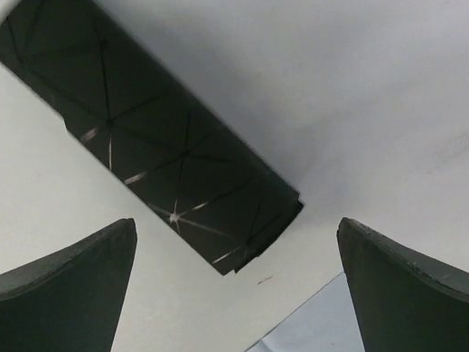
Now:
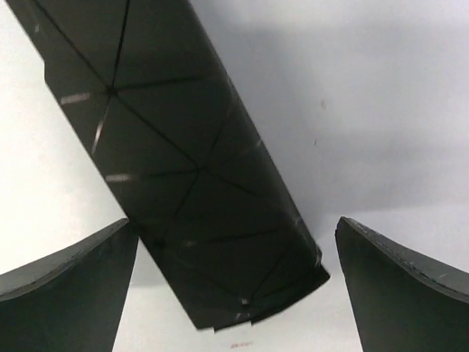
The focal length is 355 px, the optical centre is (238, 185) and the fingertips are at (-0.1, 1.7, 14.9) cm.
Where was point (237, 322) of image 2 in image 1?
[249, 259]
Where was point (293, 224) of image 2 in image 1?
[264, 176]
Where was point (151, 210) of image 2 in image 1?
[160, 193]
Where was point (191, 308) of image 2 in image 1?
[210, 258]
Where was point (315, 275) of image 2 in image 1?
[293, 205]
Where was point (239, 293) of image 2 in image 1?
[239, 235]
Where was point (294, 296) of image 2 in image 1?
[283, 225]
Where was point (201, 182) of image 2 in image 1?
[187, 163]
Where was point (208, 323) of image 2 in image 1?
[228, 267]
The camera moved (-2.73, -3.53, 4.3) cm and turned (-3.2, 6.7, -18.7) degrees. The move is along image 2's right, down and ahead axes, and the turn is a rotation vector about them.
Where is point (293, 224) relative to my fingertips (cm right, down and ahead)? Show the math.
Same point in image 1: (264, 176)
Lens distortion: small
Without the rotation = (264, 176) rotated by (3.2, -6.7, 18.7) degrees = (228, 159)
Shift in x = 228 - 293 = -65 px
Pixels from centre = 228 - 238 = -10 px
Depth = (focal length · move right - pixels from centre · move ahead) / shift = (355 · (-2.73) - (-10) · 4.3) / (-65) = (-969.15 - (-43)) / (-65) = -926.15 / (-65) = 14.2 cm
Right of the camera = (x - centre x) · depth / focal length = (293 - 238) · 14.2 / 355 = 2.2 cm
Down from the camera = (y - centre y) · depth / focal length = (224 - 185) · 14.2 / 355 = 1.6 cm
From the fingertips = (right, down, depth) - fingertips = (2.2, 1.6, 14.2) - (-0.1, 1.7, 14.9) = (2.3, -0.1, -0.7) cm
Between the fingers? maybe
